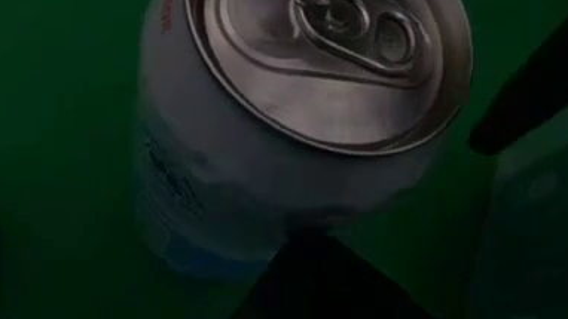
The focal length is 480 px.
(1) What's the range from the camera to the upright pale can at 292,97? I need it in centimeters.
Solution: 8.1 cm
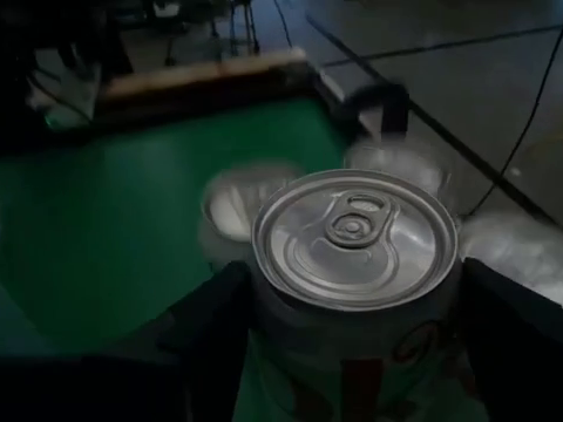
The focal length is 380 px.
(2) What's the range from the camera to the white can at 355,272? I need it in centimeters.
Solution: 8.8 cm
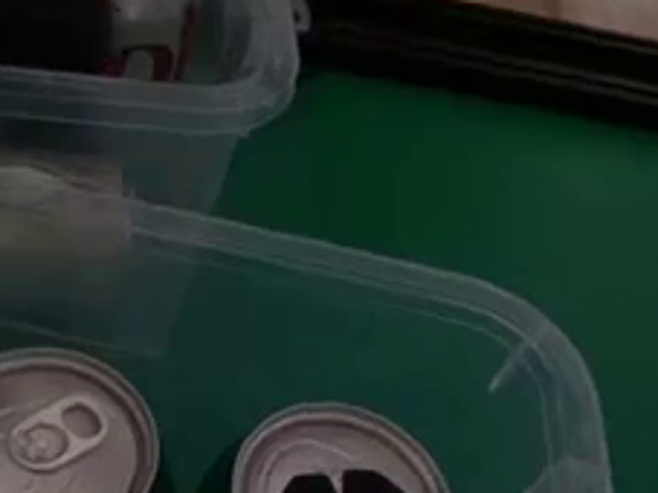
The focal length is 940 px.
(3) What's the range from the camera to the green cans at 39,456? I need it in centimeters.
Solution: 20.6 cm
